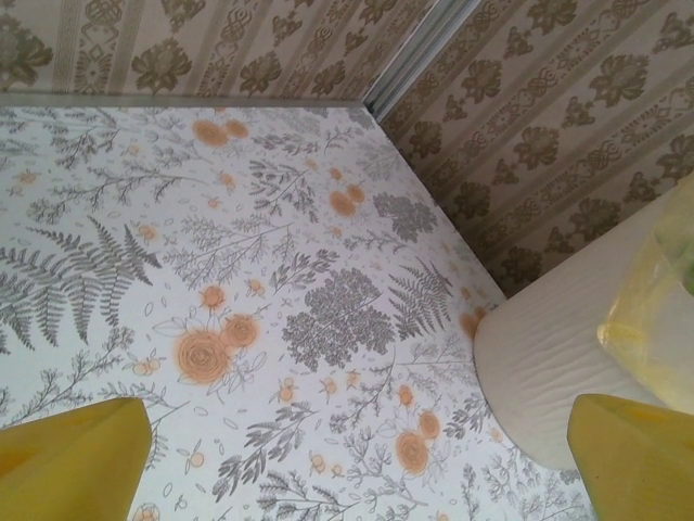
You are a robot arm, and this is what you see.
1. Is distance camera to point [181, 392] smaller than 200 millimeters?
no
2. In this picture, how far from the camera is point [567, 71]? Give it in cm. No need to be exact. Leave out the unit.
60
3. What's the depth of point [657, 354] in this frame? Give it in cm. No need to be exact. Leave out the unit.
36
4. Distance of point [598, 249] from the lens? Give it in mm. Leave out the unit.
442
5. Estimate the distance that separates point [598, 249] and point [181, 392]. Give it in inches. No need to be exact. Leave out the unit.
17
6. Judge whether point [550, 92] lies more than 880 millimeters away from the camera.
no
